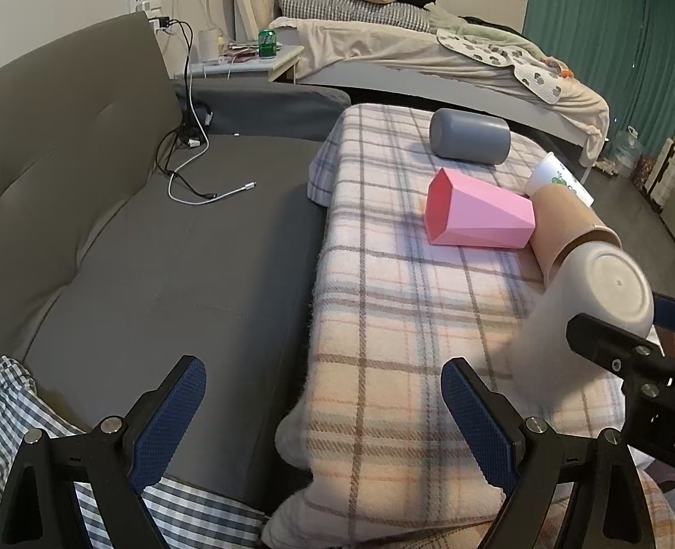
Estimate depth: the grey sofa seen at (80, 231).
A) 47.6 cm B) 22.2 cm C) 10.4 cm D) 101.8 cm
A)

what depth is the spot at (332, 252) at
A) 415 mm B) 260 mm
B)

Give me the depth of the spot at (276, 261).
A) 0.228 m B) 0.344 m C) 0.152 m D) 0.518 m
D)

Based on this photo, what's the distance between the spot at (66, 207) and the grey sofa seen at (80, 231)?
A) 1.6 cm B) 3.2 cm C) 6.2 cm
C)

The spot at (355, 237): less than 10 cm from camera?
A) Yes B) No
B)

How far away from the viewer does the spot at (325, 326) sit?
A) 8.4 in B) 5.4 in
A)

